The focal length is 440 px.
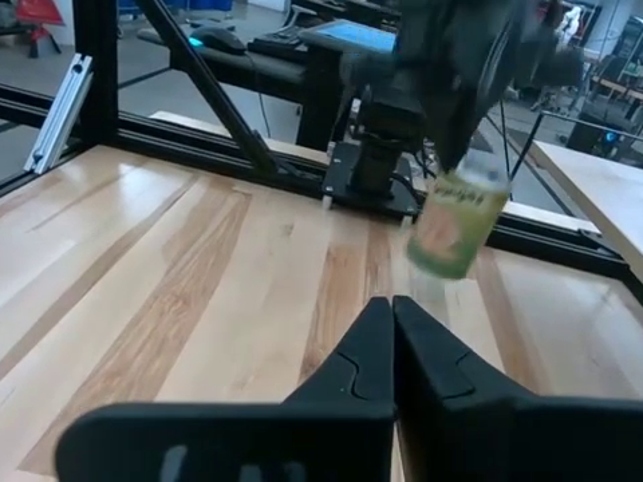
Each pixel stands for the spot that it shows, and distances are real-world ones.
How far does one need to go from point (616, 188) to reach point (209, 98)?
45.5 cm

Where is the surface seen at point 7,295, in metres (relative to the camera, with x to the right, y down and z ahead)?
(-0.235, 0.041, 0.334)

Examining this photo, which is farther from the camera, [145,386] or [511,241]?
[511,241]

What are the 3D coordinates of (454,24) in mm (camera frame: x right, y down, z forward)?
(94, -152, 298)

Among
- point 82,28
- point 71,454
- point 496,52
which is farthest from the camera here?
point 82,28

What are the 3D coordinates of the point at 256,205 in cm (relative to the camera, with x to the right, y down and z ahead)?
(-7.8, -4.3, 53.3)

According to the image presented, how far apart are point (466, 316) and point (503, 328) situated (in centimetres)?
3.8

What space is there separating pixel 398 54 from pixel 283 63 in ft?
2.207

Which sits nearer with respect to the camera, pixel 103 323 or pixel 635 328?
pixel 103 323

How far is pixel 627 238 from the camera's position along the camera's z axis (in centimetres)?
29.3

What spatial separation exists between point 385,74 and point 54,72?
11.430 ft

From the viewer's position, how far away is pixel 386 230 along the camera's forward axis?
0.544m

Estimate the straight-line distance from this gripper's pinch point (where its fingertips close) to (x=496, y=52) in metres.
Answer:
0.247

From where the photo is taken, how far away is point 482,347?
1.285 ft

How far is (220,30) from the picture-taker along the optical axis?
0.949m

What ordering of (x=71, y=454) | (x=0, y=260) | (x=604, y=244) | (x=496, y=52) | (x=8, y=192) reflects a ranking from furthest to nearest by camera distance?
1. (x=604, y=244)
2. (x=8, y=192)
3. (x=0, y=260)
4. (x=496, y=52)
5. (x=71, y=454)

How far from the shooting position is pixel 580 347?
0.422 metres

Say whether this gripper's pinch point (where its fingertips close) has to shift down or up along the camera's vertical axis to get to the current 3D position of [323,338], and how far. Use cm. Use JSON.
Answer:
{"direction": "down", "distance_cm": 6.2}

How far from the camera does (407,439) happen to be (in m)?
0.081

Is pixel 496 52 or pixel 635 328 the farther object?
pixel 635 328

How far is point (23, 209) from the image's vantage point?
430 millimetres

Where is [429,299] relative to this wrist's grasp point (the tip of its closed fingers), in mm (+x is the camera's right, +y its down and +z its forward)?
(95, 41, 331)

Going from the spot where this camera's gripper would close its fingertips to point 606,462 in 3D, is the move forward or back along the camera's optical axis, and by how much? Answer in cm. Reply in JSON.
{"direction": "back", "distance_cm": 7.5}

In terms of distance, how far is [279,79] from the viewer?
0.913 metres

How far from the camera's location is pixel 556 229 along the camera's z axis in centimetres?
60.1

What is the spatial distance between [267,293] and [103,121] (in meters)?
0.353

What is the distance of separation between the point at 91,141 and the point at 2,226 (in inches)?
8.34
